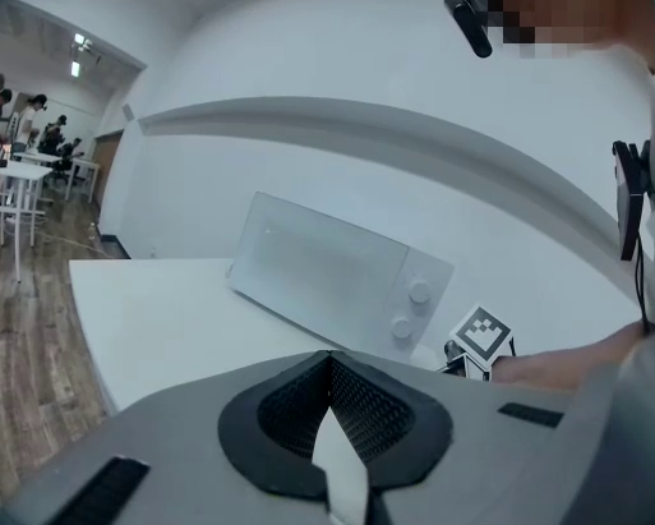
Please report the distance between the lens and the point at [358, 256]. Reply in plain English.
Looking through the camera, the point at [358, 256] is about 0.371 meters away.
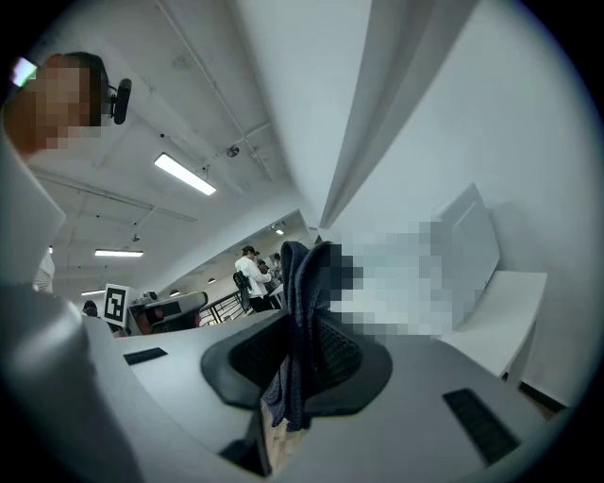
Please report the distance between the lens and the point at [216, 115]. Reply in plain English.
Looking through the camera, the point at [216, 115] is about 1.460 meters away.
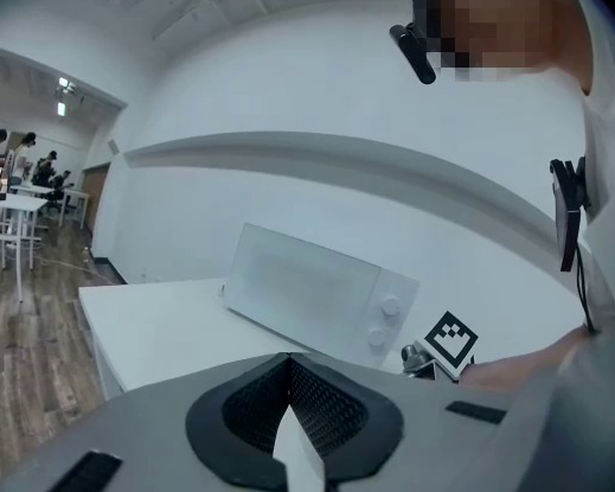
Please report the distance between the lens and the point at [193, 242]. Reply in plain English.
Looking through the camera, the point at [193, 242] is about 1.074 meters away.
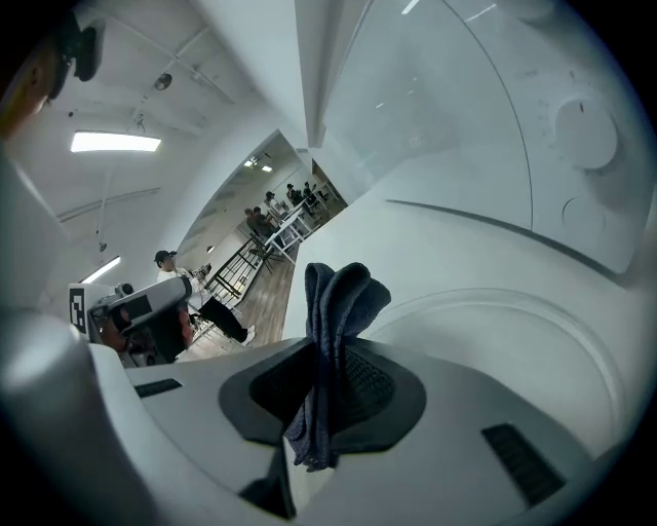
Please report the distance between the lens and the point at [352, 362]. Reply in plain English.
Looking through the camera, the point at [352, 362] is about 0.073 meters away.
